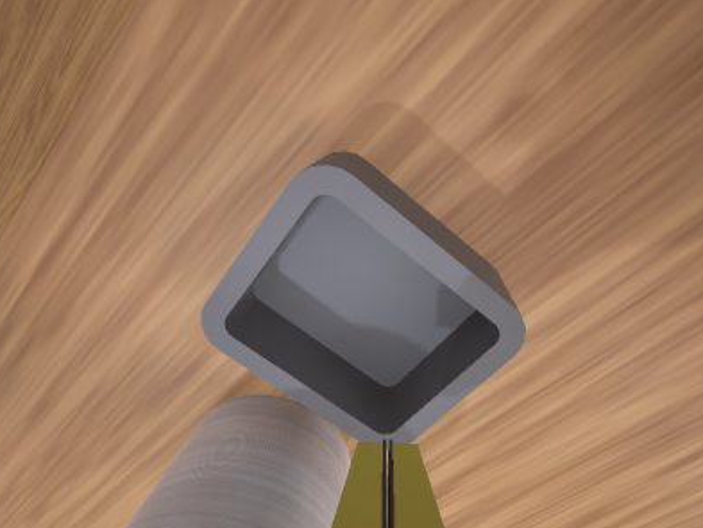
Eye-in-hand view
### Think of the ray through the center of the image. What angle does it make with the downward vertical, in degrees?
23°.

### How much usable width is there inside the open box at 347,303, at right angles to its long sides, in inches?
2.3 in.

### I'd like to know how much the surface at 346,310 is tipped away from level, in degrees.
0°.

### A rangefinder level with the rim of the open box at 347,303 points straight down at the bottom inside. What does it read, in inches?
1.0 in.

